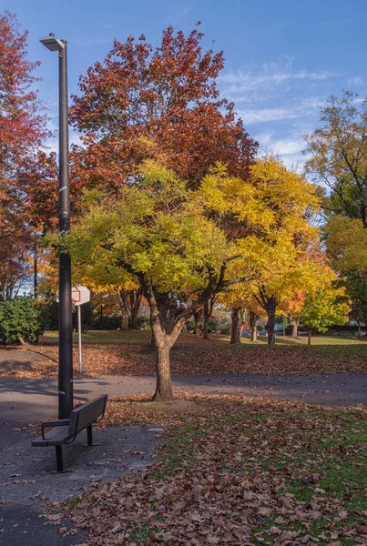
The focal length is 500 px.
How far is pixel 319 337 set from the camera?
2087 inches

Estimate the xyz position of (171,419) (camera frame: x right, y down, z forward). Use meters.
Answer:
(-0.22, 2.73, 9.33)

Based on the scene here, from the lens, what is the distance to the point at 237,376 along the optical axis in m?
17.3

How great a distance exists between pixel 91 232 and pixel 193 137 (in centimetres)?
875

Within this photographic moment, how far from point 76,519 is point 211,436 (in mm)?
3406

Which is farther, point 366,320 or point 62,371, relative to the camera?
point 366,320

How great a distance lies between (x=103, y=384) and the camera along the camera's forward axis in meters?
15.3

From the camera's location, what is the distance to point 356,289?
19531 mm

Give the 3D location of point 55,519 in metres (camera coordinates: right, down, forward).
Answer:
(-1.23, 2.36, 4.80)

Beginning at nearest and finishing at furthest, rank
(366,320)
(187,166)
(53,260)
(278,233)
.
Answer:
(278,233) → (187,166) → (53,260) → (366,320)

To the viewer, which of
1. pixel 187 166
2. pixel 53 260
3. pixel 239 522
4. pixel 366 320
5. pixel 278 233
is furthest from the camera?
pixel 366 320

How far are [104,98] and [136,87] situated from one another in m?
1.19

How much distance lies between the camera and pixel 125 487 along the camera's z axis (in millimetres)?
5543

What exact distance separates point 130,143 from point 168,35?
5.29m

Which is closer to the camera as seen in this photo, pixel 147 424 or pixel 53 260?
pixel 147 424

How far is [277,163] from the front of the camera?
15641mm

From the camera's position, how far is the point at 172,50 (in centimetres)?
1852

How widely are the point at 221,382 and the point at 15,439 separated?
26.7 feet

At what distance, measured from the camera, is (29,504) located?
5.29 meters

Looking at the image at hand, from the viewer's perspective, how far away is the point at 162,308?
17859 mm

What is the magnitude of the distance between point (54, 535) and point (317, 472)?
2.96m

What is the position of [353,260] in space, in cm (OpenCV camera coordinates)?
(651, -47, 1920)

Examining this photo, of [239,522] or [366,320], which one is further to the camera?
[366,320]
